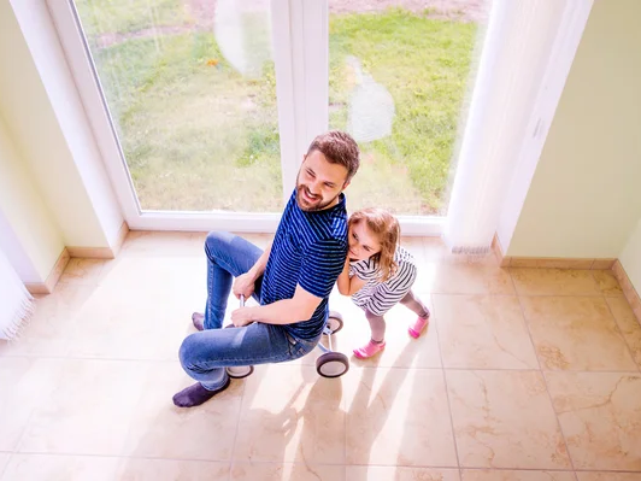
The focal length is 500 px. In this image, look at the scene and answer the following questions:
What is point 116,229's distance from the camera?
2.67m

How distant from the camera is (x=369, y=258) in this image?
1.72 m

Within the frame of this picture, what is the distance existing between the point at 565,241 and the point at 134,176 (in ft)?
7.29

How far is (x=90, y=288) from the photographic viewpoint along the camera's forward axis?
2493 millimetres

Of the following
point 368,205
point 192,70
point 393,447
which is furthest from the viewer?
point 368,205

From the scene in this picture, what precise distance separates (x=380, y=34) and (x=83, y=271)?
6.08ft

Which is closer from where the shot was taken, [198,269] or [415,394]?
[415,394]

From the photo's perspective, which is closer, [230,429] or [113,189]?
[230,429]

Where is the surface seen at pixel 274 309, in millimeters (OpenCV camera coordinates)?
(-150, 222, 1621)

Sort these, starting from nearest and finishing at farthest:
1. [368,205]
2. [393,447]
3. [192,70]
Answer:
[393,447]
[192,70]
[368,205]

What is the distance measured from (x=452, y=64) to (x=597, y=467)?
169 cm

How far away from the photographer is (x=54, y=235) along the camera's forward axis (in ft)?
8.23

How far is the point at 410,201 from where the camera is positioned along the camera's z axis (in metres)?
2.69

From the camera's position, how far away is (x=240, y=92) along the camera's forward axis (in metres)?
2.30

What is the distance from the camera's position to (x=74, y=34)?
206 centimetres

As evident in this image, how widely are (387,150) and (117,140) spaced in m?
1.32

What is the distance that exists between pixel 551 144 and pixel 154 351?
6.34 ft

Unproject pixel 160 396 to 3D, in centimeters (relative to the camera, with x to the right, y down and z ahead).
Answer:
(-66, 64, 206)

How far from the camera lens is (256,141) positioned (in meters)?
2.48

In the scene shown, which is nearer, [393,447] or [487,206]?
[393,447]

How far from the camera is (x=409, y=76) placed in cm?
223

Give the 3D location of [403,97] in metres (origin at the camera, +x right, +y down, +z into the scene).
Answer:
(0.38, -0.65, 2.29)

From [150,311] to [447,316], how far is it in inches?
55.7
